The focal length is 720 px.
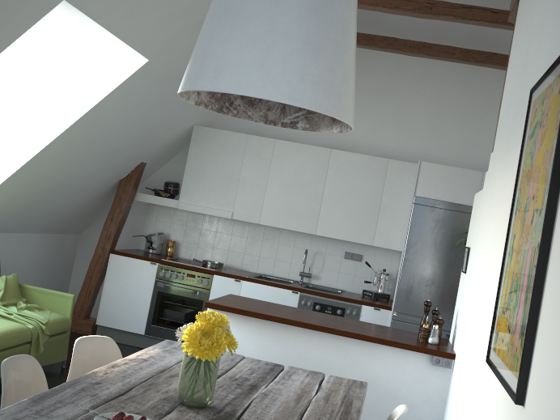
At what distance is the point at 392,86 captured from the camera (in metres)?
7.78

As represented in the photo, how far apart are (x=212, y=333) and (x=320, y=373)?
4.13 ft

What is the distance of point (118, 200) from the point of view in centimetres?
760

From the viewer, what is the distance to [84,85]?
5732 millimetres

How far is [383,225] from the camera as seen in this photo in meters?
7.27

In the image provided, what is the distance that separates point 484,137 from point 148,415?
230 inches

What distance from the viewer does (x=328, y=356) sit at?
15.6ft

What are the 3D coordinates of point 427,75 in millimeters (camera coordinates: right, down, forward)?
(1611, -1465, 7722)

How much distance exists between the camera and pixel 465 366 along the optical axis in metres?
3.94

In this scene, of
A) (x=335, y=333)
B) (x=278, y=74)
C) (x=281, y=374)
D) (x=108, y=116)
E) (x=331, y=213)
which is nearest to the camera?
(x=278, y=74)

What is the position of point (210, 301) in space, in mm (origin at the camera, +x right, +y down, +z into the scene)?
(-473, 618, 4919)

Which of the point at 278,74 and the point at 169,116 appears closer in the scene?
the point at 278,74

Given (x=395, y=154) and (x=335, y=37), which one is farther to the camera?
(x=395, y=154)

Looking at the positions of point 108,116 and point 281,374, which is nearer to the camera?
point 281,374

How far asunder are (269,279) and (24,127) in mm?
3159

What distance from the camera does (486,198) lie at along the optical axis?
4377 millimetres

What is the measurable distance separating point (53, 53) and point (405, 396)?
12.4ft

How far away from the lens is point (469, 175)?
686cm

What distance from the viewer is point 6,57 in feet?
19.2

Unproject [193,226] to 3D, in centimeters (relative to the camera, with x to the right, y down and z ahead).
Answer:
(-97, 19, 809)

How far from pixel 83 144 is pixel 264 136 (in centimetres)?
235

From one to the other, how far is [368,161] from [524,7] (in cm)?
331

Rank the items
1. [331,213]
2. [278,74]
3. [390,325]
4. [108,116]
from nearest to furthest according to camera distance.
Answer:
[278,74] < [108,116] < [390,325] < [331,213]
